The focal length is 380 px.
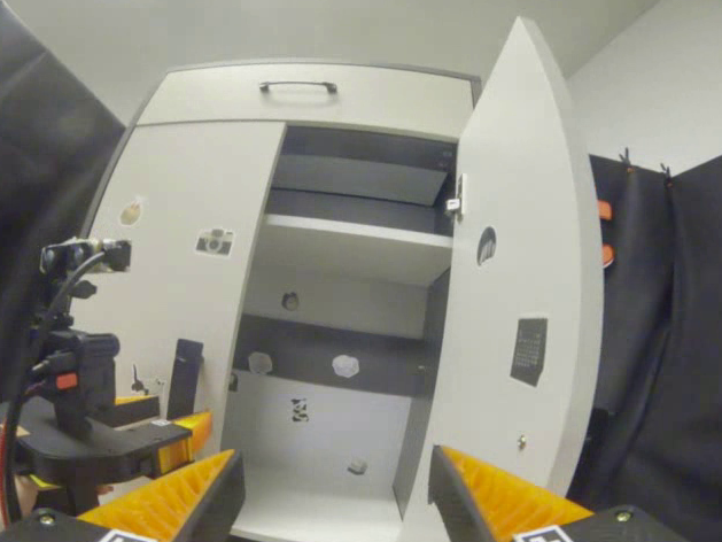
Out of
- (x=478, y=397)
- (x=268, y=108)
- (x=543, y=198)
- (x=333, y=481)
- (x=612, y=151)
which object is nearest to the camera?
(x=543, y=198)

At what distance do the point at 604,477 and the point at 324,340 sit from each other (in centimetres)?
86.9

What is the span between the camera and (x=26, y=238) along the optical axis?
2.225 feet

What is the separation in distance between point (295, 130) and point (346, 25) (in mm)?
1324

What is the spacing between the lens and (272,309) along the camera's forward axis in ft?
2.332

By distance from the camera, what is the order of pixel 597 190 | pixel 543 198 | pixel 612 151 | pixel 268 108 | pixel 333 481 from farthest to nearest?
1. pixel 612 151
2. pixel 597 190
3. pixel 333 481
4. pixel 268 108
5. pixel 543 198

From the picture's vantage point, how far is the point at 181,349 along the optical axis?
35.1cm

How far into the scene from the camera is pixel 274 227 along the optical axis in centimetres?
45.2

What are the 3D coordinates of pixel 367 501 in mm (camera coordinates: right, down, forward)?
(20, 443, 516)

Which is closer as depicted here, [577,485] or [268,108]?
[268,108]

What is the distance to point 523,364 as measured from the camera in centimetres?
19.5

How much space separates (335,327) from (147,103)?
58.8 centimetres

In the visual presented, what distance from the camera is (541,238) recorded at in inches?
7.94

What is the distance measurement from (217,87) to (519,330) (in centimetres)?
57.6

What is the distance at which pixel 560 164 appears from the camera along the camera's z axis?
18.1 cm

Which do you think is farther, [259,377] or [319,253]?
[259,377]

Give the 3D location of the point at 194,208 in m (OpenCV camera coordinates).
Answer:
(-0.209, -0.094, 0.430)

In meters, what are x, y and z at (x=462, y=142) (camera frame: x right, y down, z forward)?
(0.135, -0.193, 0.449)

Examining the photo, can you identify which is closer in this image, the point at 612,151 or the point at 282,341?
the point at 282,341

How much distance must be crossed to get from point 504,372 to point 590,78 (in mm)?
1927

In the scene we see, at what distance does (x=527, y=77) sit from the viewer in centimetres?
22.3

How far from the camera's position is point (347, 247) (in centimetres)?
49.8

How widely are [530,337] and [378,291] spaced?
20.87 inches
